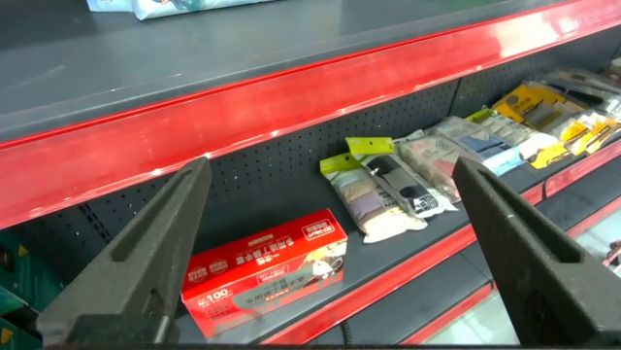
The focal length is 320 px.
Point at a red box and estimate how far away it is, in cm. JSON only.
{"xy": [267, 267], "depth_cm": 44.6}
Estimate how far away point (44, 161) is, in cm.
16.3
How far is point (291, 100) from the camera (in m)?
0.215
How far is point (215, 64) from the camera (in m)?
0.205
